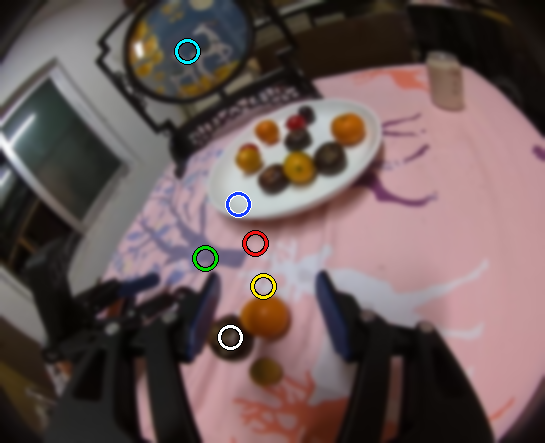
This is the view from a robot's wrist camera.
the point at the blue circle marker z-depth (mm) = 271
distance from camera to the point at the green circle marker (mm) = 258
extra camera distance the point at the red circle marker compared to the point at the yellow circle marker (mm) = 37
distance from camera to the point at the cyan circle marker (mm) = 313
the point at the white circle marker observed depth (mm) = 156
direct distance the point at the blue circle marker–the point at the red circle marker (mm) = 65
